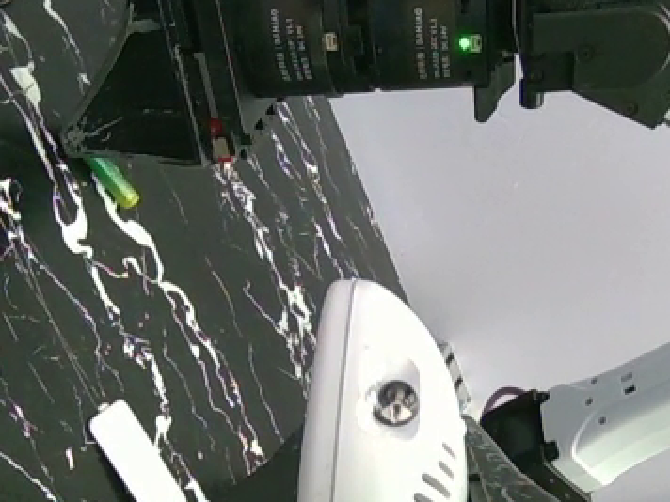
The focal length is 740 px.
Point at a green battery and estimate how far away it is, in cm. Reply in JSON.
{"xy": [108, 175], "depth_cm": 37.4}
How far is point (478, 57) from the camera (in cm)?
29.5
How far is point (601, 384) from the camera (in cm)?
49.5
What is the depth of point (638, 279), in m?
0.783
